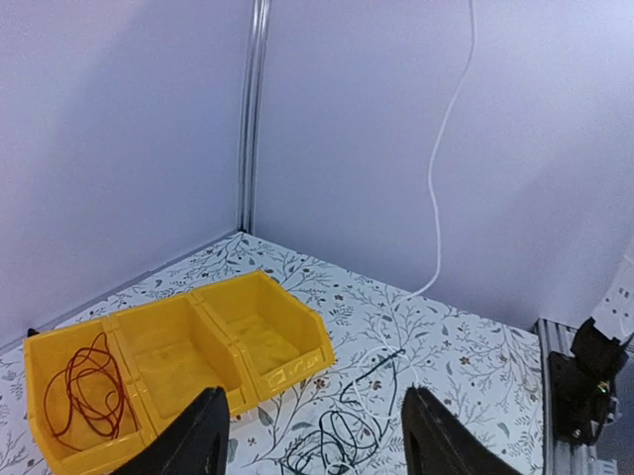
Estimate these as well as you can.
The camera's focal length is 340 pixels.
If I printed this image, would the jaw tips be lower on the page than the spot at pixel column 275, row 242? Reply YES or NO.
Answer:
YES.
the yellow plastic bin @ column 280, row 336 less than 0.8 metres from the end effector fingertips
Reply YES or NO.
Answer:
YES.
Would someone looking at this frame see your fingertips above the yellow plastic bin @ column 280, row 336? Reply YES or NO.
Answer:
NO.
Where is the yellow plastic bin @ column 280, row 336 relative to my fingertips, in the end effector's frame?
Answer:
0.051 metres left, 0.263 metres down, 0.310 metres forward.
